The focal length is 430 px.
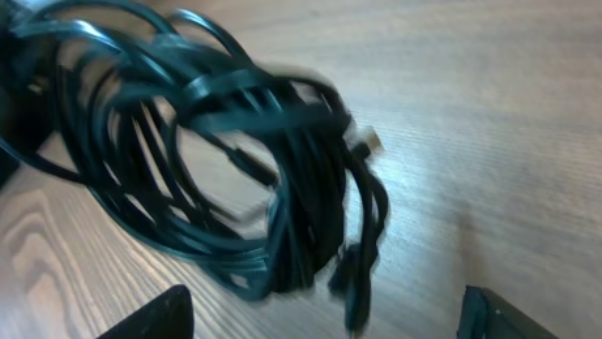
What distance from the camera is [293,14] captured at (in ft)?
1.51

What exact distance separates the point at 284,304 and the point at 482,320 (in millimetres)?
211

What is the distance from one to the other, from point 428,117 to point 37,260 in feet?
1.81

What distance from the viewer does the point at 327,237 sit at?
117 mm

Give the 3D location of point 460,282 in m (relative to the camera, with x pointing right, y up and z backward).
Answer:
(0.083, -0.058, -0.215)

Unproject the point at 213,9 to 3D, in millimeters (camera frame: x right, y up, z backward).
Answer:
(-126, 233, -616)

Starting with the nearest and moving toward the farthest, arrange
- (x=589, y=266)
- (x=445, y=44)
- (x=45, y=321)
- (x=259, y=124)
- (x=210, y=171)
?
(x=259, y=124) < (x=589, y=266) < (x=445, y=44) < (x=210, y=171) < (x=45, y=321)

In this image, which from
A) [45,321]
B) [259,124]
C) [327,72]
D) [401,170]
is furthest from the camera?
[45,321]

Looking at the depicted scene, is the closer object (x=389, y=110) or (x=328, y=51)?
(x=389, y=110)

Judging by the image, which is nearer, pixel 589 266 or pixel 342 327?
pixel 589 266

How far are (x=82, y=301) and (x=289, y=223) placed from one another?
42.8cm

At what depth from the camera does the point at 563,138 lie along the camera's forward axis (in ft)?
0.70

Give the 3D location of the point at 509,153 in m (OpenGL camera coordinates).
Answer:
(0.117, 0.009, -0.228)

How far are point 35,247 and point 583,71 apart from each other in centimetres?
67.1

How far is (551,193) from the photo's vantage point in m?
0.20

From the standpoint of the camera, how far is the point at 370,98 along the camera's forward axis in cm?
32.1

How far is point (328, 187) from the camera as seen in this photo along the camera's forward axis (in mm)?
109

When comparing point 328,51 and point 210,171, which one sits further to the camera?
point 210,171

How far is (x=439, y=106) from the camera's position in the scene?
275mm

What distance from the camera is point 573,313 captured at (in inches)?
6.95

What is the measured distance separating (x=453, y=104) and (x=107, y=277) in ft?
1.24

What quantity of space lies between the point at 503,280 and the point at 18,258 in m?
0.66

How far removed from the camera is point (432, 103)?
27.9 centimetres
